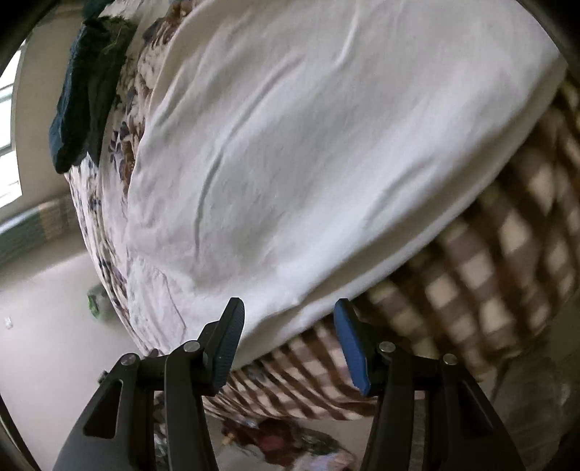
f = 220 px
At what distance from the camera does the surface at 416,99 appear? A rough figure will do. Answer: 6 cm
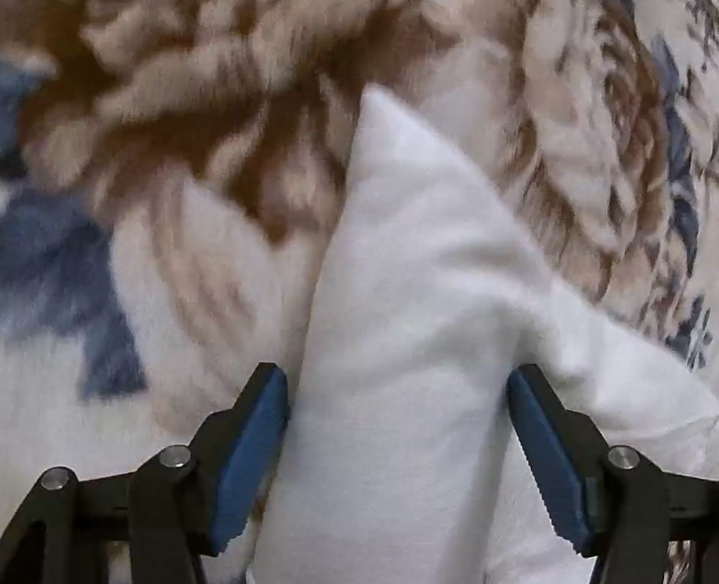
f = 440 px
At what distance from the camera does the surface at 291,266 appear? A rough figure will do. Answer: 13 cm
